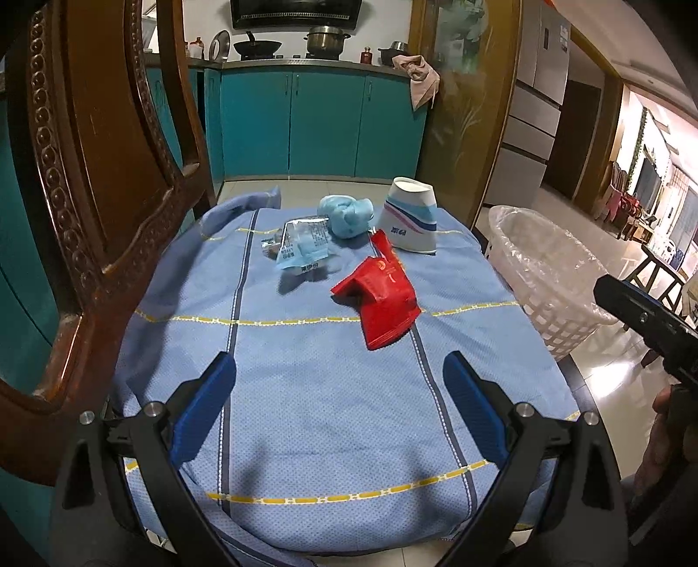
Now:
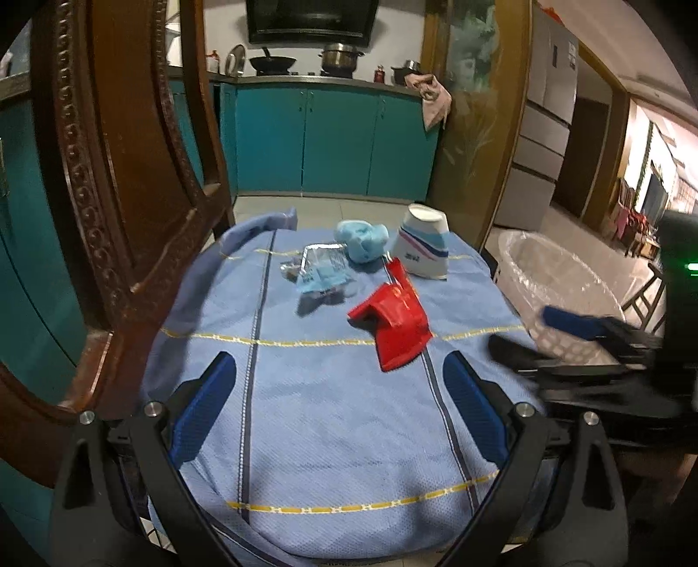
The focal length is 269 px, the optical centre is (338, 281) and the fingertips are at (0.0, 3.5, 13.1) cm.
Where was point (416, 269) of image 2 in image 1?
[403, 243]
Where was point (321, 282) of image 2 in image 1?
[302, 257]
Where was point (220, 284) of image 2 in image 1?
[200, 265]
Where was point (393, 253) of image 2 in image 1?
[379, 227]
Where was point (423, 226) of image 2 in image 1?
[409, 198]
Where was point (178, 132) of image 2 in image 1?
[154, 113]
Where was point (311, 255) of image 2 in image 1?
[292, 231]
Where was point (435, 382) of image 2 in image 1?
[425, 361]
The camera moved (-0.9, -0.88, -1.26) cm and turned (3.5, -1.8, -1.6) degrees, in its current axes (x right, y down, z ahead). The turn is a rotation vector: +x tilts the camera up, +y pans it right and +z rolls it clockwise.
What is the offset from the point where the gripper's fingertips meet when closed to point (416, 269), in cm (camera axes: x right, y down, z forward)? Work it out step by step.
Same point in image 1: (403, 243)
Lens distortion: small
Corrected for the turn = (403, 243) rotated by (-3.5, 1.8, 1.6) degrees = (412, 261)
Parallax in y = 261 - 269 = -8 px, too small to triangulate
Depth ≈ 35.0 cm
Right of the camera ≈ 10.6 cm
Down from the camera ≈ -1.6 cm
From the fingertips = (right, down, depth) - fingertips = (10.6, -1.6, 35.0) - (0.0, 3.5, 13.1) = (10.6, -5.1, 21.9) cm
Would closing now pinch that exact spot? no
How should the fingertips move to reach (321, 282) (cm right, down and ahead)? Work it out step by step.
Same point in image 1: (302, 257)
Lens distortion: small
Corrected for the turn = (302, 257) rotated by (-3.5, 1.8, 1.6) degrees = (311, 273)
Parallax in x = 311 - 321 = -10 px
Pixels from centre = 311 - 338 = -27 px
Depth = (focal length * move right - pixels from centre * move ahead) / parallax = (269 * (-0.9) - (-27) * (-1.26)) / (-10) = (-242.1 - 34.02) / (-10) = -276.12 / (-10) = 27.6 cm
Right of the camera = (x - centre x) * depth / focal length = (321 - 338) * 27.6 / 269 = -1.7 cm
Down from the camera = (y - centre y) * depth / focal length = (282 - 281) * 27.6 / 269 = 0.1 cm
From the fingertips = (right, down, depth) - fingertips = (-1.7, 0.1, 27.6) - (0.0, 3.5, 13.1) = (-1.7, -3.4, 14.5) cm
Would closing now pinch that exact spot? no
